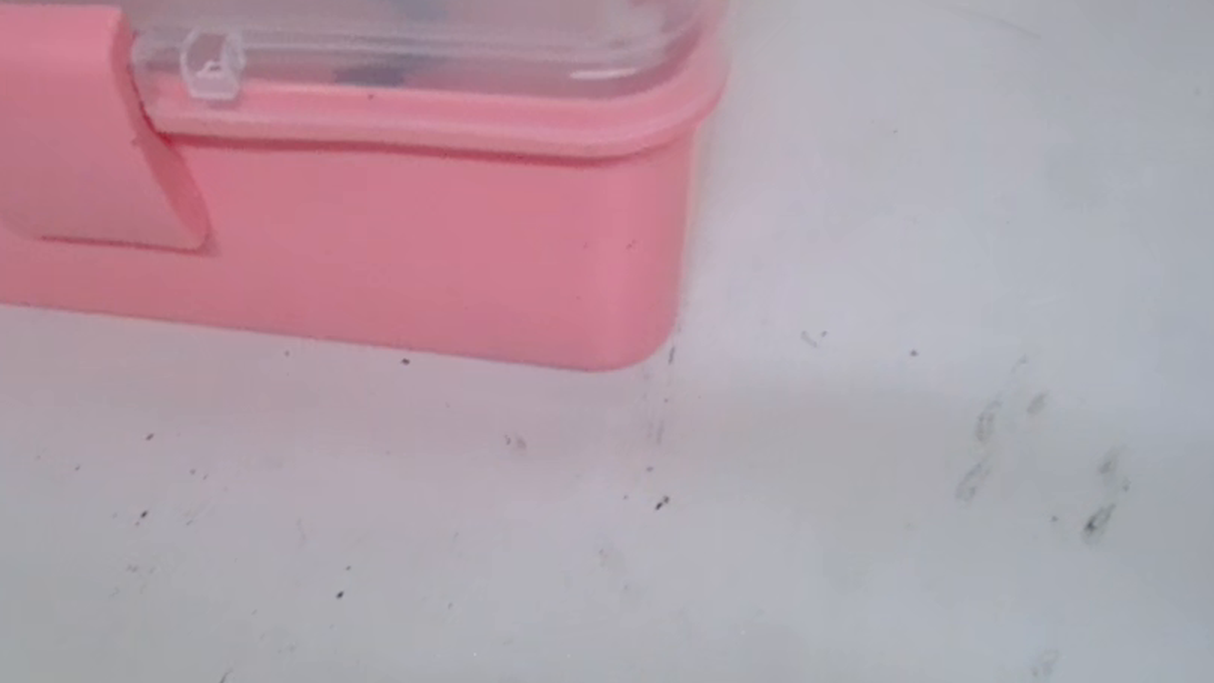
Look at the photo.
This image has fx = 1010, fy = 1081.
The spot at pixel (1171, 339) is 0 millimeters above the tabletop.
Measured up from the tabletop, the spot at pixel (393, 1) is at 86 millimeters.
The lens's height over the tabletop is 181 millimeters.
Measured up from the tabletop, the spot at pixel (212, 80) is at 75 millimeters.
